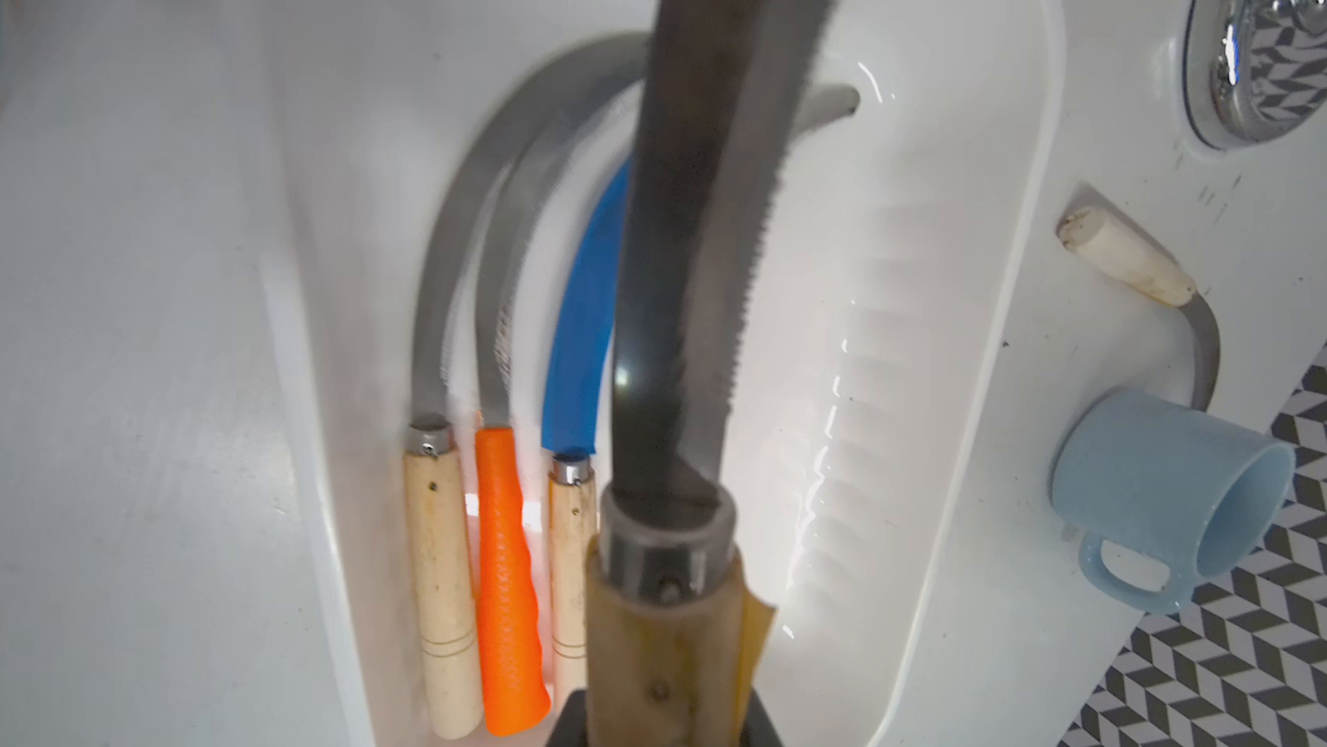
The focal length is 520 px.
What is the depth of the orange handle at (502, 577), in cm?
25.2
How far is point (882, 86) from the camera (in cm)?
21.6
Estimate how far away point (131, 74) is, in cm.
15.2
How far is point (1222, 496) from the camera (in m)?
0.310
